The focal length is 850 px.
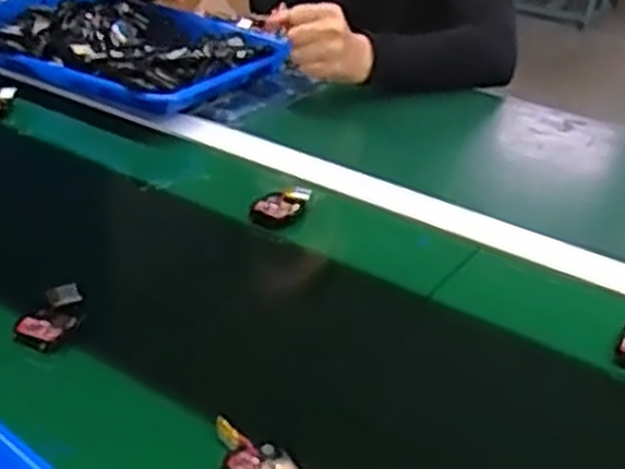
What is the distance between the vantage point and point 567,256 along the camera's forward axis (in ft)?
2.230

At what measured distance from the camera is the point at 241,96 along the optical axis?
3.058 feet

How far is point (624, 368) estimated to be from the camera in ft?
1.926

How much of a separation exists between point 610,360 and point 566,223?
0.325 metres

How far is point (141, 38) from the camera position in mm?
961

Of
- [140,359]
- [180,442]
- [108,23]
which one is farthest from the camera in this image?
[140,359]

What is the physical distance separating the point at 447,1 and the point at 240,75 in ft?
0.974

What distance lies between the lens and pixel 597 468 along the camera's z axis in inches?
31.80

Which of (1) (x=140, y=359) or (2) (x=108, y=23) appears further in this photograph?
(1) (x=140, y=359)

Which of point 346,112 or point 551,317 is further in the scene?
point 346,112

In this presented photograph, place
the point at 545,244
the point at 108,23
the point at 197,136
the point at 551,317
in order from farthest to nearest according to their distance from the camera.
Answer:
the point at 108,23 > the point at 197,136 > the point at 545,244 > the point at 551,317

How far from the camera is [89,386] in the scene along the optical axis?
548 mm

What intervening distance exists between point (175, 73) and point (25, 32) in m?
0.209

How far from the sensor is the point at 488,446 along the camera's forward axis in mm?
861

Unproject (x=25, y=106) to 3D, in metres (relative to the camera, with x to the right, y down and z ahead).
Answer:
(-0.295, -0.132, 0.867)

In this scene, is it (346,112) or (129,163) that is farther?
(346,112)

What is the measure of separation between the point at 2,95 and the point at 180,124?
189 mm

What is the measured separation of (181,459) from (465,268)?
26.4cm

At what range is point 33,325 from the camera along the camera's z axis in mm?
557

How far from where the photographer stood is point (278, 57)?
932mm

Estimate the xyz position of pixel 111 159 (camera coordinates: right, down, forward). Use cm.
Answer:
(-20.7, -7.7, 87.1)

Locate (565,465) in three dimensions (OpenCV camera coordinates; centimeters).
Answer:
(24.3, 22.2, 82.3)

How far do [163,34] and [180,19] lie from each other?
1.82 inches
